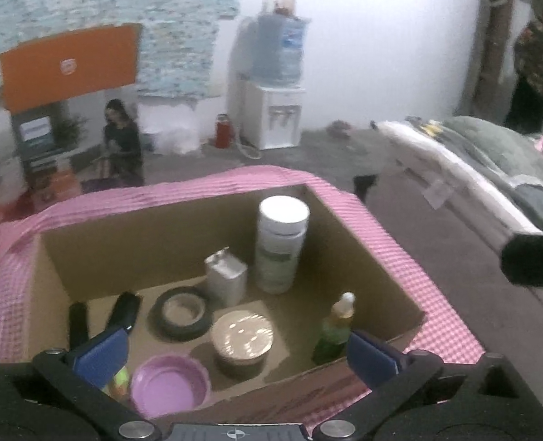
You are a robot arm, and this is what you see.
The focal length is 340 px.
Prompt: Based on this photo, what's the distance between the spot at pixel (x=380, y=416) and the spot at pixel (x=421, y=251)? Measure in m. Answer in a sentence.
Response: The Euclidean distance from the spot at pixel (x=380, y=416) to the spot at pixel (x=421, y=251) measures 0.79 m.

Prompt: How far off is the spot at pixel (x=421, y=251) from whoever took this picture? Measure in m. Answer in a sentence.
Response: The range from the camera to the spot at pixel (x=421, y=251) is 0.78 m.

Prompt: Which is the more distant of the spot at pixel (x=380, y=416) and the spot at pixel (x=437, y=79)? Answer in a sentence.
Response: Of the spot at pixel (x=380, y=416) and the spot at pixel (x=437, y=79), the one with the larger depth is the spot at pixel (x=437, y=79).

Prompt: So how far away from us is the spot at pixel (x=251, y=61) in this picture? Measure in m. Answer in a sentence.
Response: The spot at pixel (x=251, y=61) is at a depth of 1.75 m.

